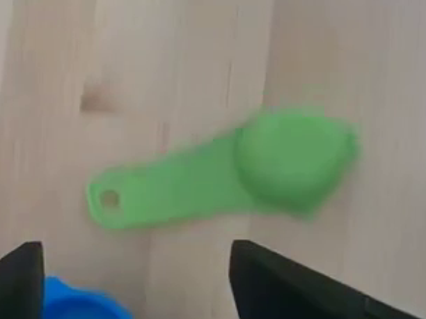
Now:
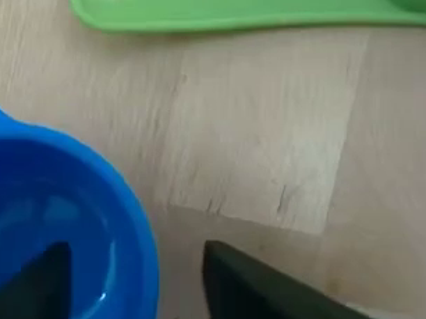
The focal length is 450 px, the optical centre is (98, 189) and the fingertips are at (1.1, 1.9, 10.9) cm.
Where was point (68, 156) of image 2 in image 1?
[99, 305]
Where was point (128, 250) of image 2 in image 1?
out of view
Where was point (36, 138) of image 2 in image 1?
[83, 297]
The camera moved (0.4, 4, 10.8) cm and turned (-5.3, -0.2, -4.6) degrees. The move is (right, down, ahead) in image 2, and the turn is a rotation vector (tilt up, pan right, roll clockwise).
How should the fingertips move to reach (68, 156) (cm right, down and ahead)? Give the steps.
Match in image 1: (99, 305)
Lens distortion: small
With the camera's turn undone = (99, 305) rotated by (5.3, 0.2, 4.6) degrees = (93, 261)
Disparity in y = 261 − 156 = 105 px
Pixels from centre = 261 − 189 = 72 px
Depth = (focal length × move down − pixels from centre × move ahead) ÷ disparity = (450 × 4 − 72 × 10.8) ÷ 105 = (1800 − 777.6) ÷ 105 = 1022.4 ÷ 105 = 9.7 cm
Right of the camera = (x − centre x) × depth ÷ focal length = (68 − 98) × 9.7 ÷ 450 = -0.6 cm
Down from the camera = (y − centre y) × depth ÷ focal length = (156 − 189) × 9.7 ÷ 450 = -0.7 cm
From the fingertips = (right, down, depth) − fingertips = (-0.6, -0.7, 9.7) − (1.1, 1.9, 10.9) = (-1.7, -2.6, -1.2) cm
If I closed now, would that point be between the fingertips? no
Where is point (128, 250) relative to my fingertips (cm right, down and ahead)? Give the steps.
Match in image 1: out of view, so can't triangulate
Depth ≈ 11.6 cm
Right of the camera = (x − centre x) × depth ÷ focal length = (128 − 98) × 11.6 ÷ 450 = 0.8 cm
Down from the camera = (y − centre y) × depth ÷ focal length = (250 − 189) × 11.6 ÷ 450 = 1.6 cm
From the fingertips = (right, down, depth) − fingertips = (0.8, 1.6, 11.6) − (1.1, 1.9, 10.9) = (-0.3, -0.3, 0.7) cm
If I closed now, would that point be between the fingertips? maybe
